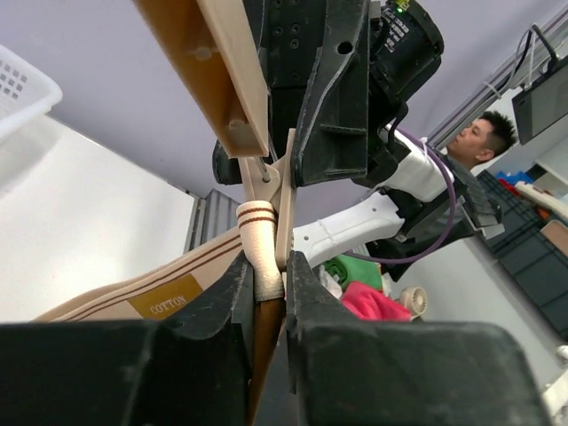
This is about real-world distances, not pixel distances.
Between the spot at pixel (549, 256) and the spot at pixel (278, 178), what's the distance? Roughly is fine. Write numbers in words.
Answer:
Ninety inches
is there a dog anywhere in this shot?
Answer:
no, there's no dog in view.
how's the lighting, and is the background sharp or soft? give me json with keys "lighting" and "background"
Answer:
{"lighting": "bright", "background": "soft"}
what is distance between the point at pixel (282, 200) and the spot at pixel (167, 221)
Roughly is fine. Write numbers in words.
Answer:
Nineteen inches
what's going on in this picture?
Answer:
a black gripper in the foreground is closed around a pale banded item over a white surface, with another robot arm right next to it and a person in the background.
Let me know the depth of the spot at pixel (167, 221). Roughly is fine. Write numbers in words.
Answer:
Twenty-three inches
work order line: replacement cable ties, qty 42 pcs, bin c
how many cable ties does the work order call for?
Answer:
it calls for 42 pcs.
